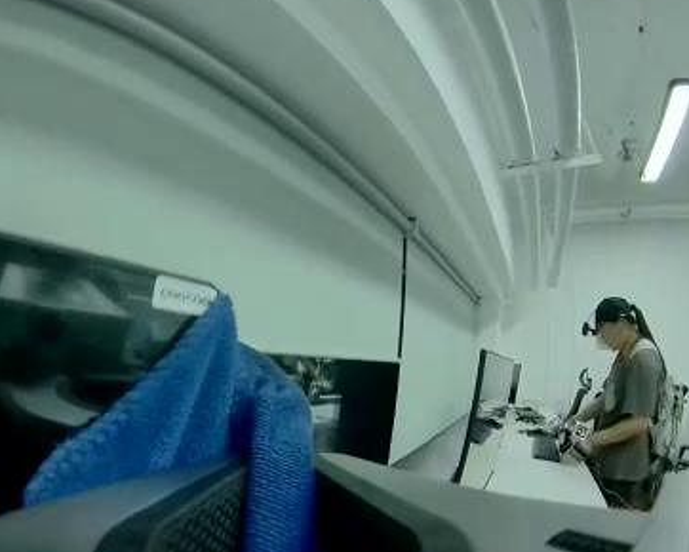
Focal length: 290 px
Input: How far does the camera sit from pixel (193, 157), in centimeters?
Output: 50.1 centimeters
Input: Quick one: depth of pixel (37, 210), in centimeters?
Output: 26.3 centimeters
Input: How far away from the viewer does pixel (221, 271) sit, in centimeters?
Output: 53.4 centimeters
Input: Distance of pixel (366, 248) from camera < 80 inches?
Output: Yep
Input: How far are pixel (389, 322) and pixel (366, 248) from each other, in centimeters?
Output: 32.1 centimeters
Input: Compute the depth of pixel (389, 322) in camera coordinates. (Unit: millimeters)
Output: 1159 millimeters
